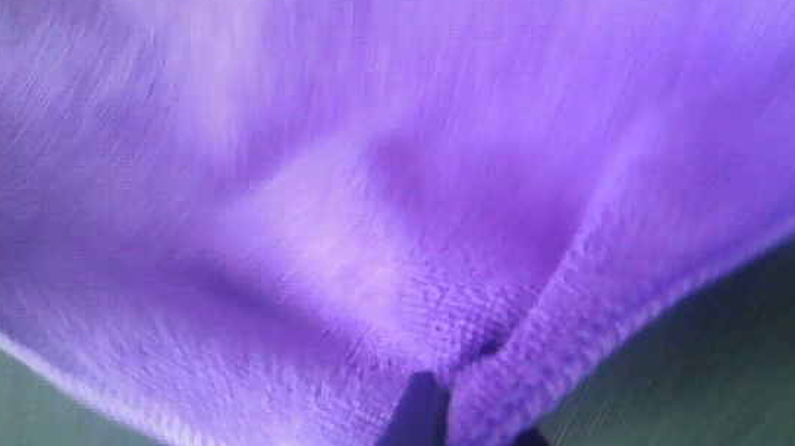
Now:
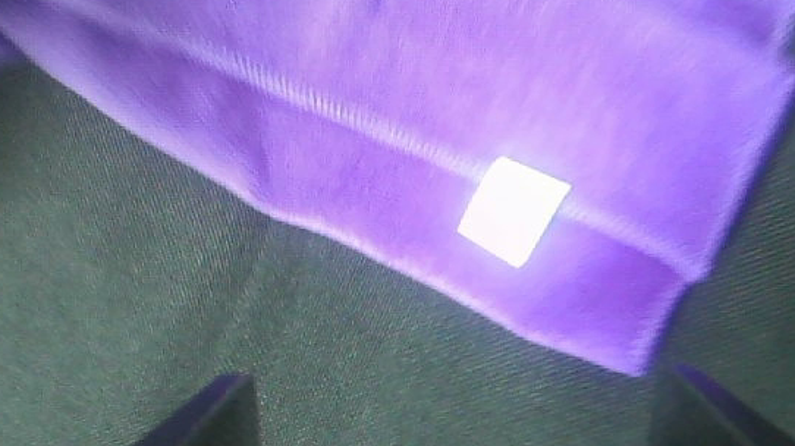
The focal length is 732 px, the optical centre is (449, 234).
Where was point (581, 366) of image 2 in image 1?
out of view
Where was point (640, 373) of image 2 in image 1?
out of view
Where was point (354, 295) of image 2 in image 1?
out of view
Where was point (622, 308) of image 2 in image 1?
out of view
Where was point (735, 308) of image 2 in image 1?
out of view
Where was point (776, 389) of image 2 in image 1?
out of view
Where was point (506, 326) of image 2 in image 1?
out of view
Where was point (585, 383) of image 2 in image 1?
out of view
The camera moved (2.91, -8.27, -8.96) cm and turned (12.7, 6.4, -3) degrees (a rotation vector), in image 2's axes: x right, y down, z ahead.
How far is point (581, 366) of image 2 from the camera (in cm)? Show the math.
Same point in image 1: out of view, so can't triangulate
Depth by eye ≈ 25.9 cm
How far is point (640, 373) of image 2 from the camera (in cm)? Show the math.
Same point in image 1: out of view, so can't triangulate
Depth by eye ≈ 25.1 cm
